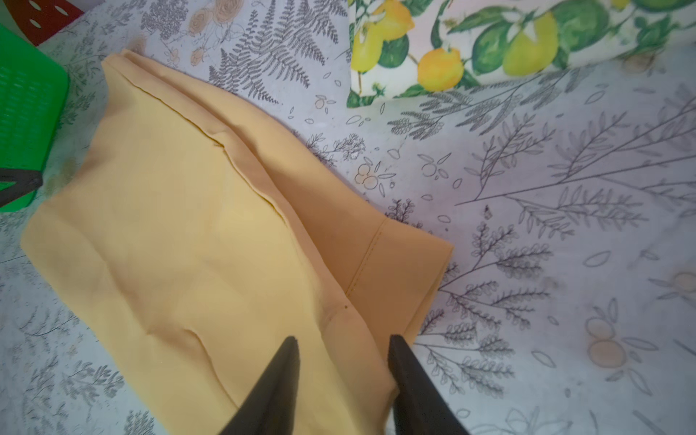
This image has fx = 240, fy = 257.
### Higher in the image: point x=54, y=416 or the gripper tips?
The gripper tips are higher in the image.

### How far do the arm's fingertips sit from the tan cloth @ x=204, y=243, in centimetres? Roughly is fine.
About 16 centimetres straight-line.

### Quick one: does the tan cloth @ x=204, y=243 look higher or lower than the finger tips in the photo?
In the photo, the tan cloth @ x=204, y=243 appears higher than the finger tips.

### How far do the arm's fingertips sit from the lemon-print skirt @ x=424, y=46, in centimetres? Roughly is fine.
About 15 centimetres straight-line.

